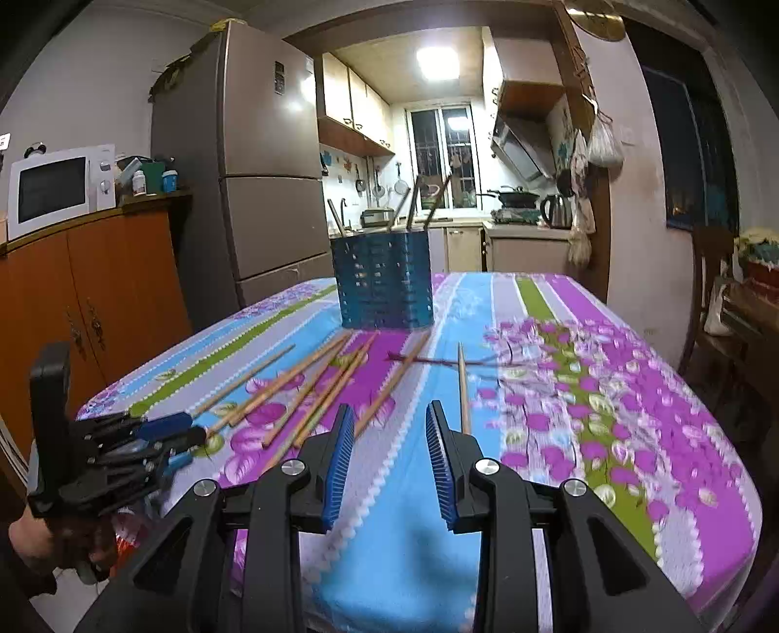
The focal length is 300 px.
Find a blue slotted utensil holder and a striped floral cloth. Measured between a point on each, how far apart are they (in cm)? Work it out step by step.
Blue slotted utensil holder: pixel (382, 271), depth ≈ 40.6 cm
Striped floral cloth: pixel (574, 396), depth ≈ 22.7 cm
Gap across the image ≈ 22.4 cm
Depth gap = 40.6 - 22.7 = 17.9 cm
Total distance = √(gap across the image² + depth gap²) = √(22.4² + 17.9²) = 28.7 cm
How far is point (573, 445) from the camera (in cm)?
17.6
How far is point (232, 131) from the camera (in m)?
0.72
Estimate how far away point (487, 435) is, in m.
0.21
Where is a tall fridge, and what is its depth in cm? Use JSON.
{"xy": [236, 117], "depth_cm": 71.2}
